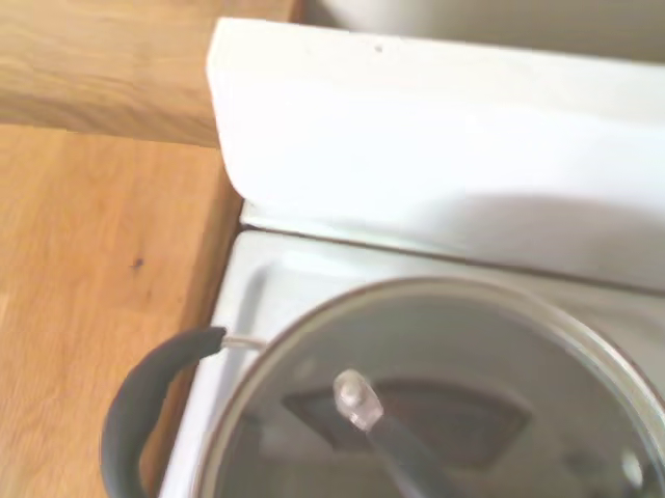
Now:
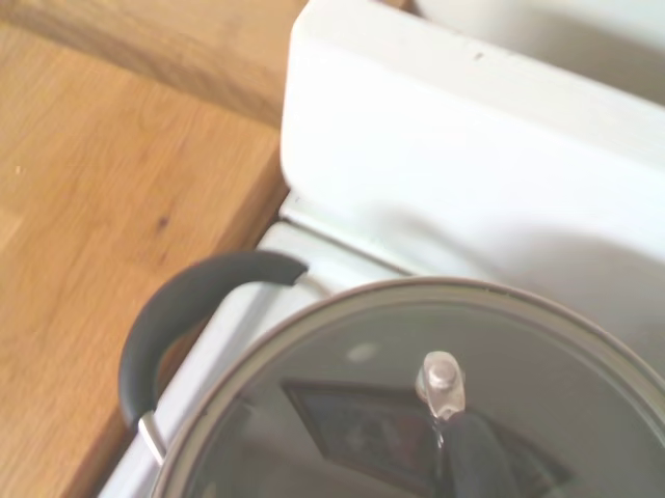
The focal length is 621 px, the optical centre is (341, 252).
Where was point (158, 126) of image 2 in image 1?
[105, 173]
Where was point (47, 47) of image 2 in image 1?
out of view
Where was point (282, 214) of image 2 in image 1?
[243, 222]
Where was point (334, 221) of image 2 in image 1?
[291, 218]
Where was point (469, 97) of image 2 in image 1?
[380, 88]
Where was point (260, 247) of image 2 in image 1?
[231, 259]
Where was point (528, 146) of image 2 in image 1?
[441, 119]
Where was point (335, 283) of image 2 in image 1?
[307, 273]
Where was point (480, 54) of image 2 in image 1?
[379, 48]
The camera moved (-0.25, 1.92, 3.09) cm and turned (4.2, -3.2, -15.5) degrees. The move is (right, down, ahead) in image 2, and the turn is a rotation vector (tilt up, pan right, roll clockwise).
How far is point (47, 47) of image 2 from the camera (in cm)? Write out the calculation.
Same point in image 1: out of view, so can't triangulate
Depth by eye ≈ 37.9 cm
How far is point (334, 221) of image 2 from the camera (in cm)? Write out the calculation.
Same point in image 1: (291, 218)
Lens distortion: small
Corrected for the turn = (291, 218) rotated by (-4.2, 3.2, 15.5) degrees = (330, 256)
Shift in y = 256 − 221 = 35 px
Pixels from centre = 256 − 252 = 4 px
Depth = (focal length × move down − pixels from centre × move ahead) / shift = (621 × 1.92 − 4 × 3.09) / 35 = (1192.32 − 12.36) / 35 = 1179.96 / 35 = 33.7 cm
